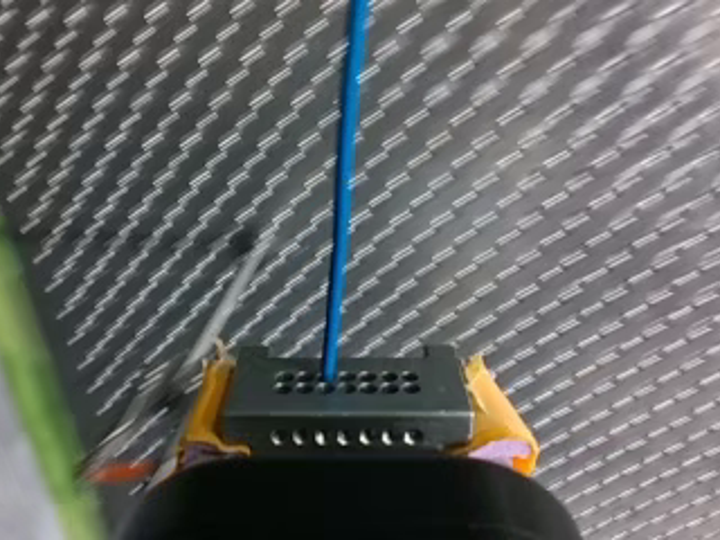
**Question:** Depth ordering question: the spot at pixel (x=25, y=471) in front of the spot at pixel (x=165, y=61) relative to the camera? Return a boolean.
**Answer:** False

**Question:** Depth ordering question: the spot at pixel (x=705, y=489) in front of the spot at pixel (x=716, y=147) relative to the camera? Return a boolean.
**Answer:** False

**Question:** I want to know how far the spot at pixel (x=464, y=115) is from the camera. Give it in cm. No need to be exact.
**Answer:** 30 cm

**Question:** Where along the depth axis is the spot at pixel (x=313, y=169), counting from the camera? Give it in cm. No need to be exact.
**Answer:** 33 cm

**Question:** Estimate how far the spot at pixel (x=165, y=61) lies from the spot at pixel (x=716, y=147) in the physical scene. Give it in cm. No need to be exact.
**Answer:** 24 cm

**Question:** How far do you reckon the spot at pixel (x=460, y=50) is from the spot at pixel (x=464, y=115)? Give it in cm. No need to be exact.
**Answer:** 3 cm

